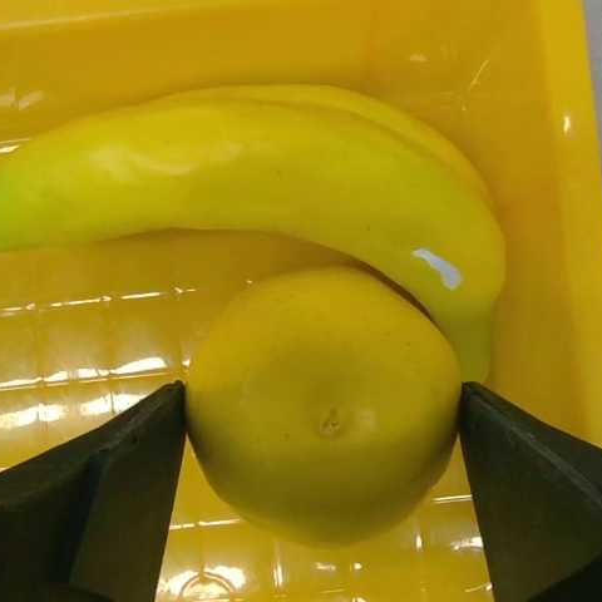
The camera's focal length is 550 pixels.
### If this photo were flipped vertically, top to bottom, would the lemon be on the right or left side of the banana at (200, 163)?
right

### In a horizontally mirrored copy of this shot, the lemon sits on which side of the banana, left or right?
left

